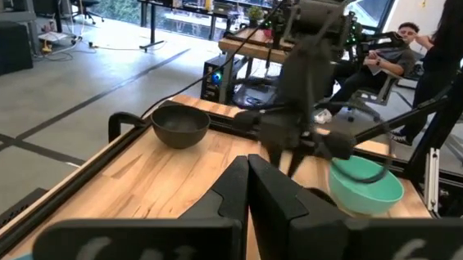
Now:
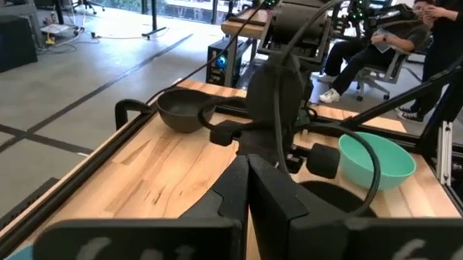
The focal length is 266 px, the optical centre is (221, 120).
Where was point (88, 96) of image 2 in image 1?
[81, 105]
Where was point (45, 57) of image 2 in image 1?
[40, 64]
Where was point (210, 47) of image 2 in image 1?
[206, 63]
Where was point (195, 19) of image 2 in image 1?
[193, 34]
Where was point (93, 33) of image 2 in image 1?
[90, 42]
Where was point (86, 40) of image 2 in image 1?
[83, 49]
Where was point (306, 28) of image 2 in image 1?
moved
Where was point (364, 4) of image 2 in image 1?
[357, 30]
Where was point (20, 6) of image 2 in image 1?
[20, 12]
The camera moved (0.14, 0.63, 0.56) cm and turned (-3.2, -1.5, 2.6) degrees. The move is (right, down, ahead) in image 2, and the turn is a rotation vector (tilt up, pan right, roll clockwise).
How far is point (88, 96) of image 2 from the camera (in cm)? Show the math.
Match in image 1: (81, 105)
Lens distortion: small
With the camera's turn undone = (81, 105) rotated by (3.2, 1.5, -2.6) degrees = (88, 97)
Shift in y = 97 − 96 = 1 px, too small to triangulate
Estimated depth ≈ 259.4 cm
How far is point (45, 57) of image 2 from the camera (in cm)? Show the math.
Match in image 1: (40, 64)
Lens distortion: small
With the camera's turn undone = (40, 64) rotated by (3.2, 1.5, -2.6) degrees = (45, 58)
Shift in y = 58 − 57 = 1 px, too small to triangulate
Estimated depth ≈ 335.0 cm
